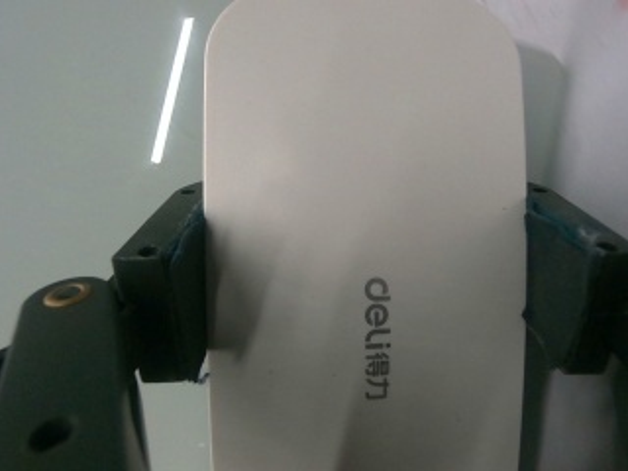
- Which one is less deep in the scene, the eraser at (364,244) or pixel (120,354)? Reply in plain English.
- Should be pixel (120,354).
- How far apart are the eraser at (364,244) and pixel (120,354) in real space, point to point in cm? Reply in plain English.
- That's roughly 4cm.
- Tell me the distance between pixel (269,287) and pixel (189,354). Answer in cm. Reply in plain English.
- Around 2cm, point to point.
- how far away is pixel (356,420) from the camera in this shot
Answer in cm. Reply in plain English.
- Roughly 8cm.
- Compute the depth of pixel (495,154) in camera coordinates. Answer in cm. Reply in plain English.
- That's 8cm.
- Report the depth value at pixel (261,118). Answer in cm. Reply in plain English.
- Its depth is about 8cm.
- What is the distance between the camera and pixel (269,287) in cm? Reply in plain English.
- Its depth is about 8cm.
